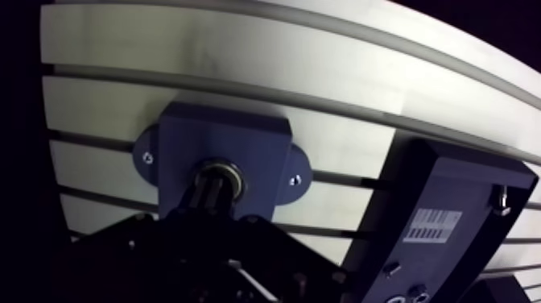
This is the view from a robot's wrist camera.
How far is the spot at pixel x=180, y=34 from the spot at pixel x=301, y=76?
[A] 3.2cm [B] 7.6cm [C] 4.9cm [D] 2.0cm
[B] 7.6cm
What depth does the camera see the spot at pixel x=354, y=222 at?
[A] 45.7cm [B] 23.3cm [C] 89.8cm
[B] 23.3cm
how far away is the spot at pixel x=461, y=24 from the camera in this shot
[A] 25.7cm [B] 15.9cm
[B] 15.9cm
